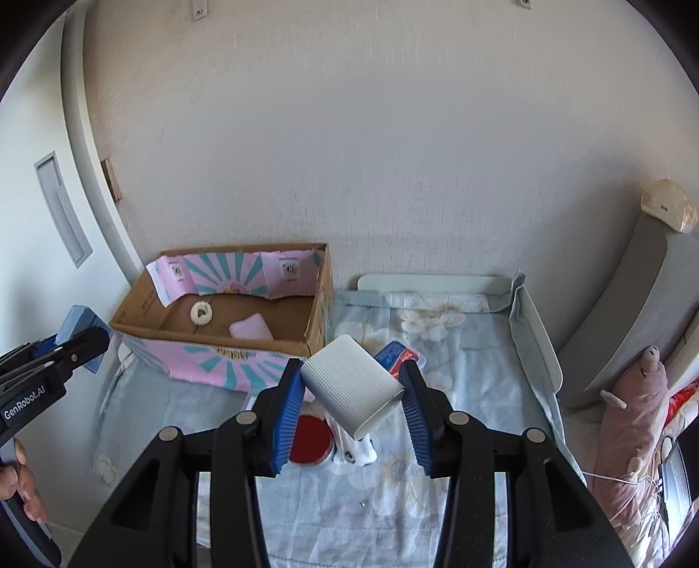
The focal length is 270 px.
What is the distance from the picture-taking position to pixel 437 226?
1.120 feet

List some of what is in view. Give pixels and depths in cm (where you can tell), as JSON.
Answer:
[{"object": "cream ring", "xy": [202, 312]}, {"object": "cardboard box", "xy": [227, 314], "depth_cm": 39.8}, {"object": "red-lidded tin", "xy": [310, 441], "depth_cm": 23.1}, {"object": "white spotted sock", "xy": [354, 450], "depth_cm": 23.2}, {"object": "pink plush toy", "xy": [634, 406]}, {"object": "flowered cloth", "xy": [459, 349], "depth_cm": 34.4}]

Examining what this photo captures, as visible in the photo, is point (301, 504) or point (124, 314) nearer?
point (301, 504)

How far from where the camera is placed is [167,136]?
249 mm

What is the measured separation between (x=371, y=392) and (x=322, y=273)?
0.23 meters

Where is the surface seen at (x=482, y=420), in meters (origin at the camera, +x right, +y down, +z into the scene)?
(0.158, 0.145, 0.267)

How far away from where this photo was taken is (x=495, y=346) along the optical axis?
342mm

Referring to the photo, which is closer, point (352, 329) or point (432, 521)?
point (432, 521)

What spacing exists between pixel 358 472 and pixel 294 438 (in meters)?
0.08

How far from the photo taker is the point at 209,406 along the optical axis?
298mm

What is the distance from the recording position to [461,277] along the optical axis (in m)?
0.39

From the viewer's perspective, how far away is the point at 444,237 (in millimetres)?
352

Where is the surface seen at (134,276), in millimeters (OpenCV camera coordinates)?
(-394, -40, 375)

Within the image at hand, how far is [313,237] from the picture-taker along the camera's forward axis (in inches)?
14.63

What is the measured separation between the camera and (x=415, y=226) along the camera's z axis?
1.134 feet

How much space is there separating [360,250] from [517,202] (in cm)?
23.7

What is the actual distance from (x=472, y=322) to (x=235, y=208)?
1.270 feet

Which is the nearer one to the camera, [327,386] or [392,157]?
[327,386]
